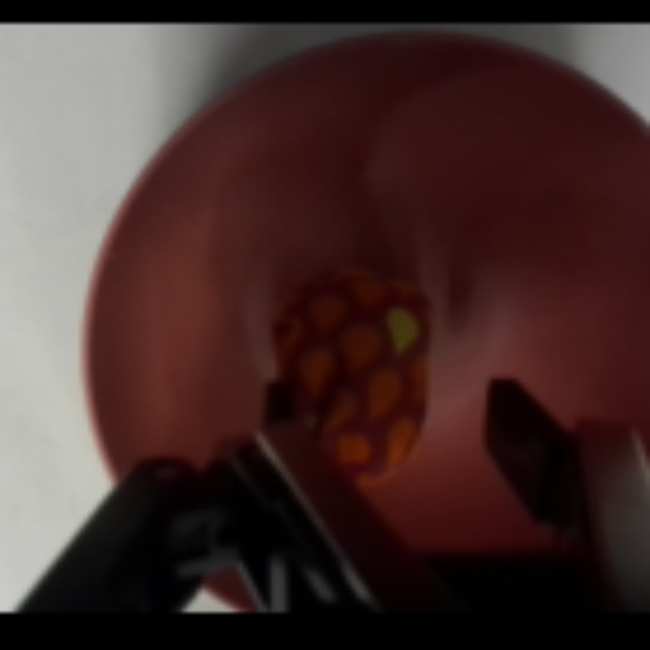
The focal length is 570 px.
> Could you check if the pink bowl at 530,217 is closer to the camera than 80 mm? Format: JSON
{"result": false}
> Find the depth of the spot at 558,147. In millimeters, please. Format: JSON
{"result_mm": 168}
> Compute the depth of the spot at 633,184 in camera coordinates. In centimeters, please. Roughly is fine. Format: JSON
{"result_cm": 16}
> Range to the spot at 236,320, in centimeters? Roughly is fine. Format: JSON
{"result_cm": 21}
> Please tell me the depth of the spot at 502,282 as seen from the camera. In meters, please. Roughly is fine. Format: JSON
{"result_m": 0.21}
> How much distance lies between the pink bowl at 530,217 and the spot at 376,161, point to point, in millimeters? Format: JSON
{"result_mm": 55}
